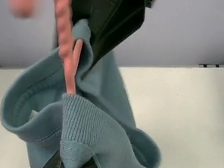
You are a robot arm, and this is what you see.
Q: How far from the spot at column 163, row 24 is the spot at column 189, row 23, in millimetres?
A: I get 63 mm.
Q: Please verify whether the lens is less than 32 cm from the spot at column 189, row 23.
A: no
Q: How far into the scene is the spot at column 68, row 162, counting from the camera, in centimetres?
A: Close to 11.2 cm.
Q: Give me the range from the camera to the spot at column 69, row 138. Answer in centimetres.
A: The depth is 11.7 cm.
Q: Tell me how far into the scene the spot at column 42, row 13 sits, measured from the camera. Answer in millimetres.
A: Estimated at 790 mm.
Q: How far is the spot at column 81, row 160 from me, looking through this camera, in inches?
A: The spot at column 81, row 160 sits about 4.5 in away.
